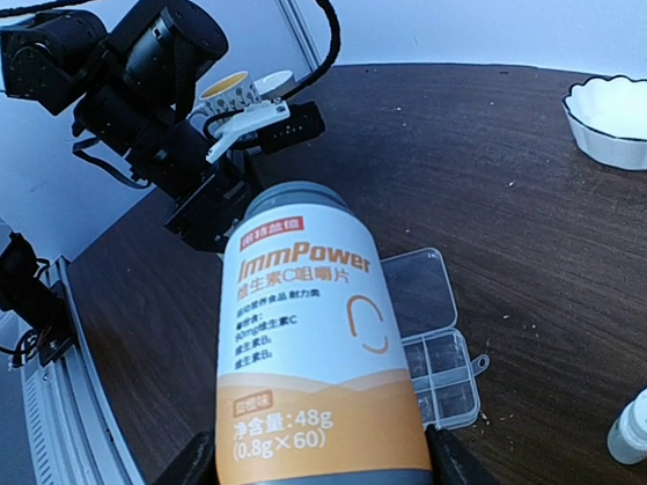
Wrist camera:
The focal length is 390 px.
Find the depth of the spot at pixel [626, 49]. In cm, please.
It's 39.0 centimetres away.
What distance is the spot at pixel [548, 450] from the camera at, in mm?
About 178 millimetres from the camera.
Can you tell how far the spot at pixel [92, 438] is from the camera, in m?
0.304 metres.
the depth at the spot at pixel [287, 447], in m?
0.068 metres or so.
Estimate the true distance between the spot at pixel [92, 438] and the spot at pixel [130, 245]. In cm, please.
Approximately 32.6 centimetres.
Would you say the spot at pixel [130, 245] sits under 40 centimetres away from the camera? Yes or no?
No
